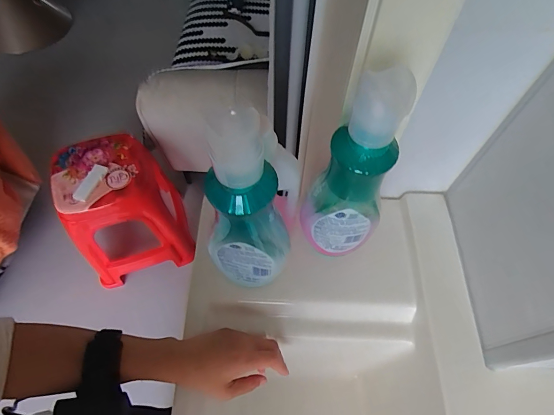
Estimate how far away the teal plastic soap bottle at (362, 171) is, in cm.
39.0
